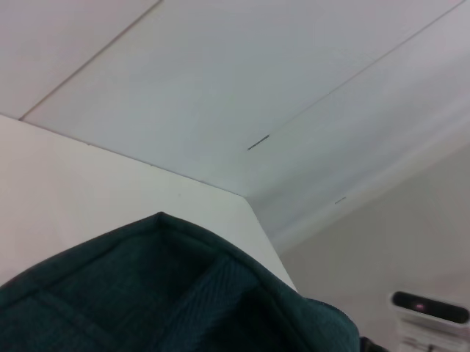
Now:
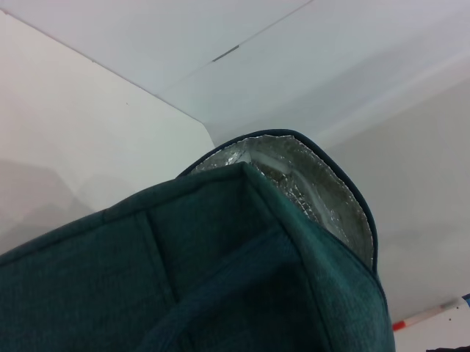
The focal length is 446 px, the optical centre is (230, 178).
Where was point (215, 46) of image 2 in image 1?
[248, 139]
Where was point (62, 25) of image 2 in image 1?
[128, 145]
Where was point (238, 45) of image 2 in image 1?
[268, 135]
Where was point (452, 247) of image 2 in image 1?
out of view
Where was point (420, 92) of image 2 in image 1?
[450, 144]
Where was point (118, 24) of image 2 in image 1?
[170, 138]
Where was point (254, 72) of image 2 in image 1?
[284, 152]
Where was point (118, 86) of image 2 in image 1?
[172, 181]
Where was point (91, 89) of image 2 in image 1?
[152, 189]
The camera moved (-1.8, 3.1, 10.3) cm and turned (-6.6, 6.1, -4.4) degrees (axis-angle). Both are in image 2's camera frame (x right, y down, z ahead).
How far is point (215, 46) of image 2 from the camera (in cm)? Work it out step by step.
Match in image 1: (248, 139)
Lens distortion: small
With the camera's turn undone = (248, 139) rotated by (6.6, -6.1, 4.4) degrees = (205, 86)
Parallax in y = 86 - 46 = 40 px
Pixels from centre = 86 - 178 = -92 px
Depth = (focal length · move down - pixels from centre · move ahead) / parallax = (446 · 3.1 - (-92) · 10.3) / 40 = (1382.6 - (-947.6)) / 40 = 2330.2 / 40 = 58.3 cm
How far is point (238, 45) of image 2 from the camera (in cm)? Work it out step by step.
Match in image 1: (268, 135)
Lens distortion: small
With the camera's turn undone = (268, 135) rotated by (6.6, -6.1, 4.4) degrees = (226, 84)
Parallax in y = 84 - 45 = 39 px
Pixels from centre = 84 - 178 = -94 px
Depth = (focal length · move down - pixels from centre · move ahead) / parallax = (446 · 3.1 - (-94) · 10.3) / 39 = (1382.6 - (-968.2)) / 39 = 2350.8 / 39 = 60.3 cm
